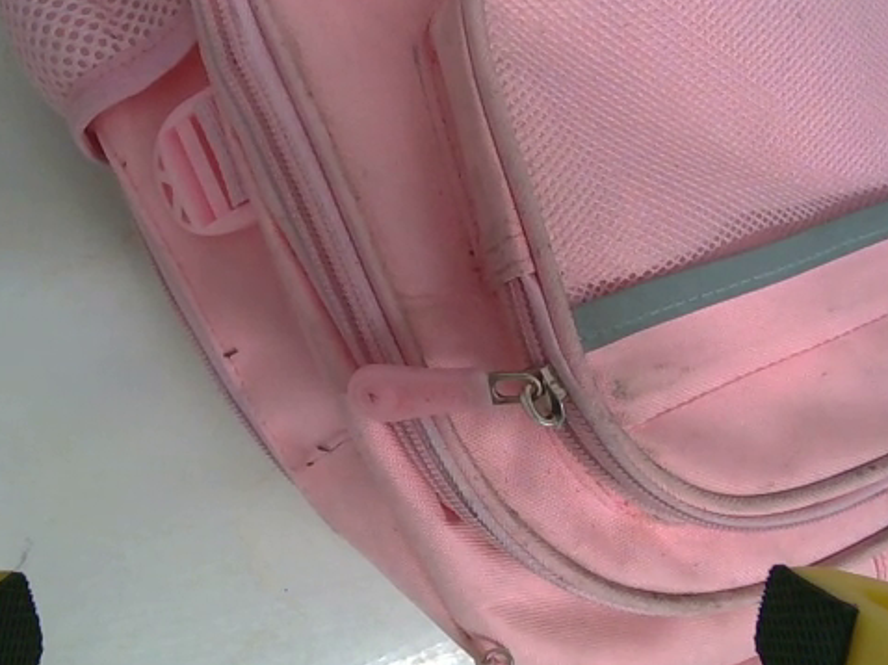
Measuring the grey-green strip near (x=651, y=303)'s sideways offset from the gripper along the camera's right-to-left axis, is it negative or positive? Negative.
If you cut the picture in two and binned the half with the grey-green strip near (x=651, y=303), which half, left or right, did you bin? Right.
